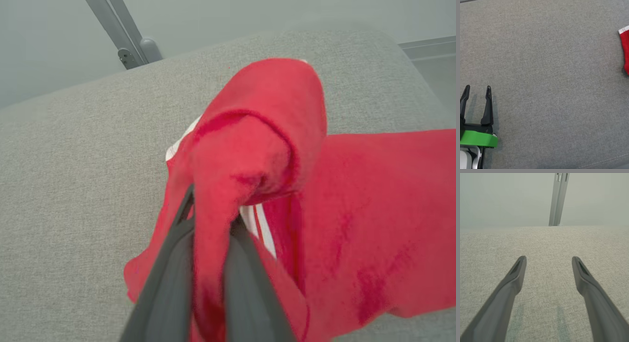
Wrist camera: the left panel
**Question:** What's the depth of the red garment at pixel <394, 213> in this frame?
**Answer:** About 0.183 m.

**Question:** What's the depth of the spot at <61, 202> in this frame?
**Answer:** About 0.246 m.

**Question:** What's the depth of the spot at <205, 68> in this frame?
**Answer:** About 0.317 m.

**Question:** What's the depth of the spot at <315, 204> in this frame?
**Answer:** About 0.185 m.

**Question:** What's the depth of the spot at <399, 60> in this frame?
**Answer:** About 0.296 m.

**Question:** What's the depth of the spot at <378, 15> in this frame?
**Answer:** About 0.580 m.

